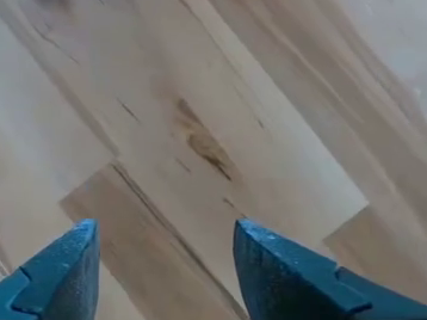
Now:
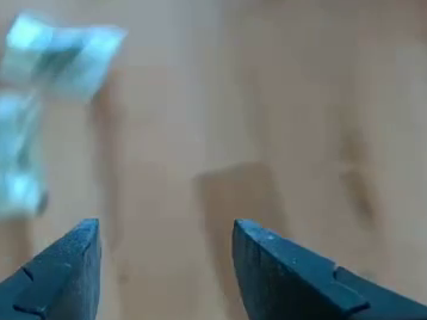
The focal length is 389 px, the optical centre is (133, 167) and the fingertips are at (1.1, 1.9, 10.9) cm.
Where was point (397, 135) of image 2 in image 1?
[217, 86]
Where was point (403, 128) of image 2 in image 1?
[220, 78]
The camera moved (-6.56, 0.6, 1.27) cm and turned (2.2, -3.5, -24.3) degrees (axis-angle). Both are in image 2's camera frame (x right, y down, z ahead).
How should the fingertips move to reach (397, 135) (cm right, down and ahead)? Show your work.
Match in image 1: (217, 86)
Lens distortion: small
With the camera's turn undone = (217, 86) rotated by (-2.2, 3.5, 24.3) degrees = (264, 147)
Parallax in x = 264 − 397 = -133 px
Pixels from centre = 264 − 133 = 131 px
Depth = (focal length × move right − pixels from centre × move ahead) / parallax = (389 × (-6.56) − 131 × 1.27) / (-133) = (-2551.84 − 166.37) / (-133) = -2718.21 / (-133) = 20.4 cm
Right of the camera ≈ 14.0 cm
Down from the camera ≈ -1.7 cm
Offset = (right, down, depth) − fingertips = (14.0, -1.7, 20.4) − (1.1, 1.9, 10.9) = (12.9, -3.6, 9.5) cm
Would closing now pinch that exact spot? no
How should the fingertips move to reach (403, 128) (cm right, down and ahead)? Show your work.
Match in image 1: (220, 78)
Lens distortion: small
With the camera's turn undone = (220, 78) rotated by (-2.2, 3.5, 24.3) degrees = (270, 141)
Parallax in x = 270 − 403 = -133 px
Pixels from centre = 270 − 133 = 137 px
Depth = (focal length × move right − pixels from centre × move ahead) / parallax = (389 × (-6.56) − 137 × 1.27) / (-133) = (-2551.84 − 173.99) / (-133) = -2725.83 / (-133) = 20.5 cm
Right of the camera ≈ 14.4 cm
Down from the camera ≈ -2.1 cm
Offset = (right, down, depth) − fingertips = (14.4, -2.1, 20.5) − (1.1, 1.9, 10.9) = (13.3, -4.0, 9.6) cm
Would closing now pinch that exact spot? no
